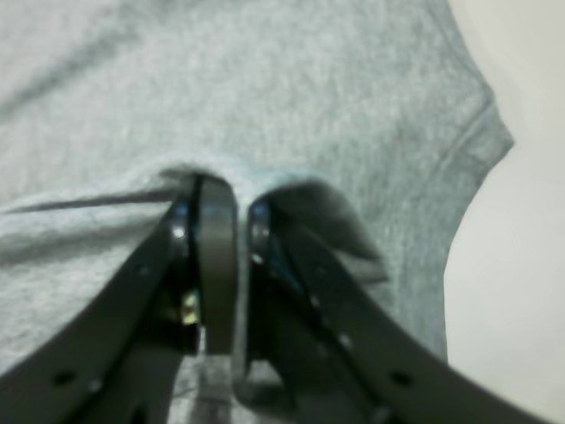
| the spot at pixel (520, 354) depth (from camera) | 17.3 cm. |
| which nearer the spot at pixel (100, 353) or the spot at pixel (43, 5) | The spot at pixel (100, 353). |
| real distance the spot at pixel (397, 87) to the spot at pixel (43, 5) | 19.7 cm. |
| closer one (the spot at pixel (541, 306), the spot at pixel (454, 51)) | The spot at pixel (541, 306). |
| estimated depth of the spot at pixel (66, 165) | 20.6 cm. |
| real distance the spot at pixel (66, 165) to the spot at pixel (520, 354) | 22.1 cm. |
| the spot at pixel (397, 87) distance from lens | 20.9 cm. |
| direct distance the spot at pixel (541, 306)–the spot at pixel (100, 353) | 17.8 cm. |
